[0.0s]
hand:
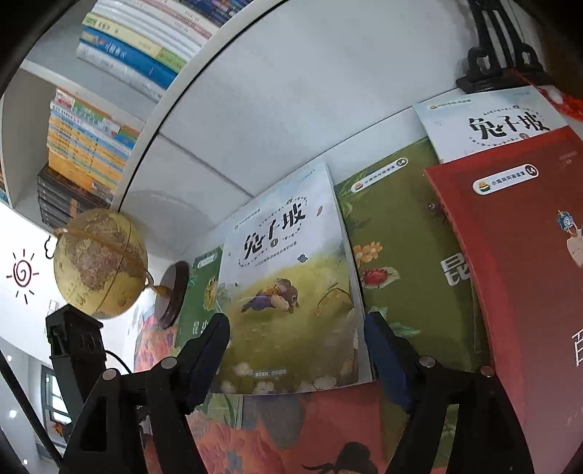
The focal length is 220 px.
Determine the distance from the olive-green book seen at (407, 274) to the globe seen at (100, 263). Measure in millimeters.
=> 346 millimeters
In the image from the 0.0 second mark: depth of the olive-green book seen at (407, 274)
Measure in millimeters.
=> 115 millimeters
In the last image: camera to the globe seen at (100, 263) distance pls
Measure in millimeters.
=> 222 millimeters
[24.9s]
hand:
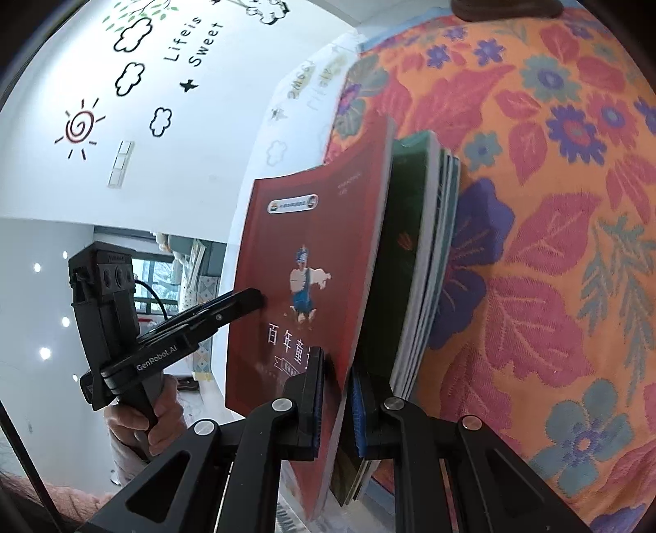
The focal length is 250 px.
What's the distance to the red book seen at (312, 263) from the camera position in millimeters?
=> 155 millimeters
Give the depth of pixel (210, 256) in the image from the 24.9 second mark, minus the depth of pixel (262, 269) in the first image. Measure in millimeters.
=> 1155 millimeters
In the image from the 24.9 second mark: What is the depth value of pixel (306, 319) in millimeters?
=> 150 millimeters
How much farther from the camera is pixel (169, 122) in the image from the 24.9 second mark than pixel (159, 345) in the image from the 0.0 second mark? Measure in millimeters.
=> 580 millimeters
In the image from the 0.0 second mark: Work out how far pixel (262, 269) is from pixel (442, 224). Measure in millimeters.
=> 158 millimeters
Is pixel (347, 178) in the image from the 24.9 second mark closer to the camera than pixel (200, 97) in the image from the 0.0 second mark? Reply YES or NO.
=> YES
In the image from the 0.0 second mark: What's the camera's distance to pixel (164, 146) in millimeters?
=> 227 millimeters
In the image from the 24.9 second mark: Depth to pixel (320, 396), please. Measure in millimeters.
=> 88 millimeters
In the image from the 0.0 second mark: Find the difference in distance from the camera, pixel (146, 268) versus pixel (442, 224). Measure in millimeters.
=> 188 millimeters
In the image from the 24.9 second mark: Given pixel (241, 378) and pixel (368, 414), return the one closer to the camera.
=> Pixel (368, 414)
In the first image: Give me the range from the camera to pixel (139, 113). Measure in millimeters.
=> 182 millimeters
